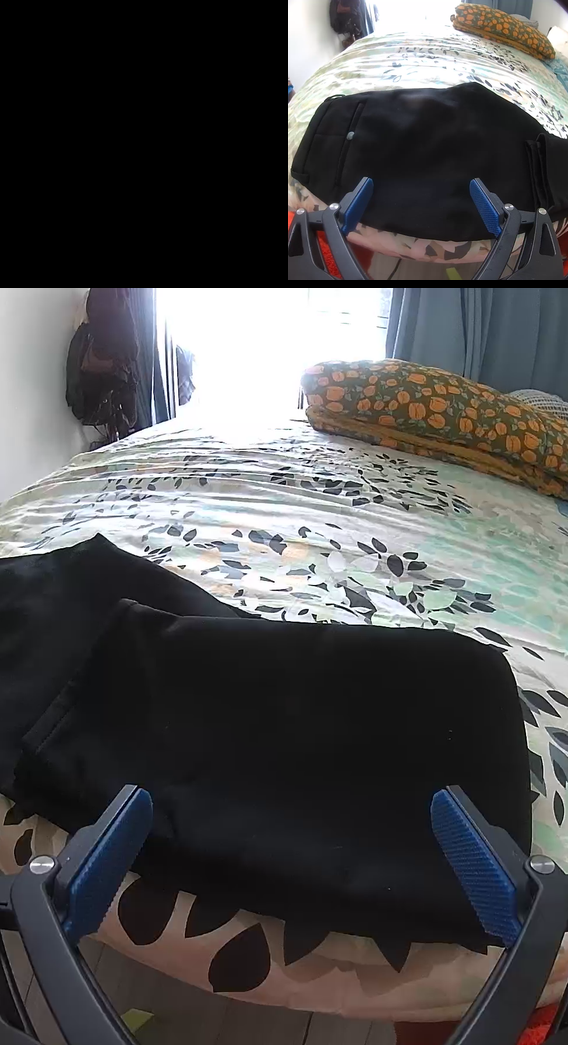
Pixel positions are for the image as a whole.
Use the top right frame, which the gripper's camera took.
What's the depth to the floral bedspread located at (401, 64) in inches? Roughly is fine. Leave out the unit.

14

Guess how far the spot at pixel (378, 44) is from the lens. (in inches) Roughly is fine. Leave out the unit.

19

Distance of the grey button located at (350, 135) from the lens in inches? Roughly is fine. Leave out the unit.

6

